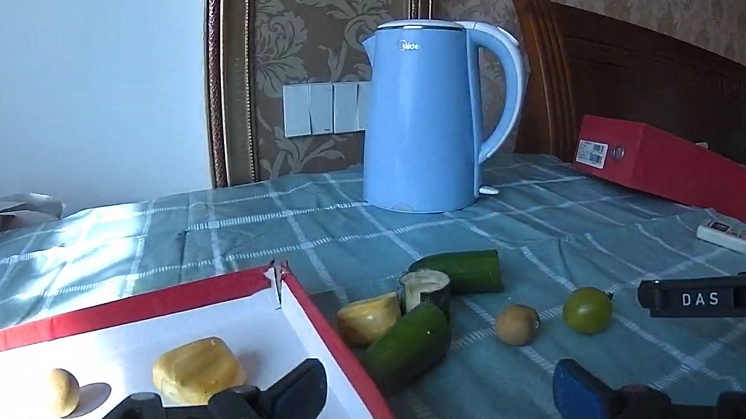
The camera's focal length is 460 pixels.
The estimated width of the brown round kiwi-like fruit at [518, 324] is 1.2 inches.
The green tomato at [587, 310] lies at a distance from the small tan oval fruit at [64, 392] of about 13.2 inches.
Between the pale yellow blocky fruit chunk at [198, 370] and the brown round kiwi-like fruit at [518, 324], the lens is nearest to the pale yellow blocky fruit chunk.
